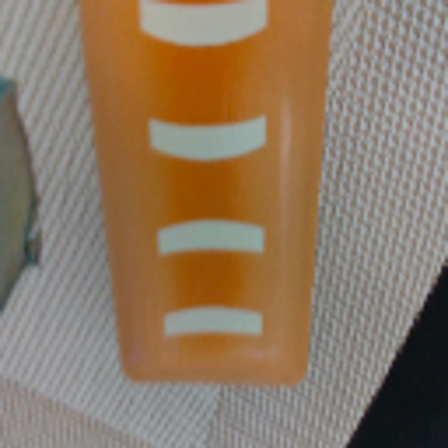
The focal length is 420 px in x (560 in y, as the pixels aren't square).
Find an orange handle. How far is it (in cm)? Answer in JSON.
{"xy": [208, 117], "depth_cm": 7.3}
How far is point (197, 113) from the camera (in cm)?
7.2
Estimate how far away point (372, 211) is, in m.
0.103
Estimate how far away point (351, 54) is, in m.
0.091
